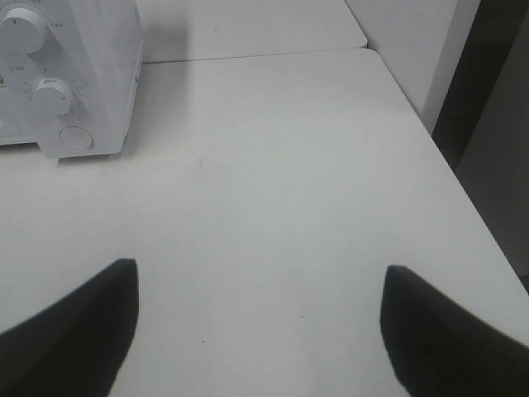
If this photo were printed on thin paper and viewed from the back against a light, which side would the round white door button near (74, 136) be on, right or left?
Right
When the round control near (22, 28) is dragged toward the photo's centre, which side of it leads, left or right?
Right
Pulling a blind down over this picture from the top, which disappears first: the round white door button near (74, 136) or the round control?
The round control
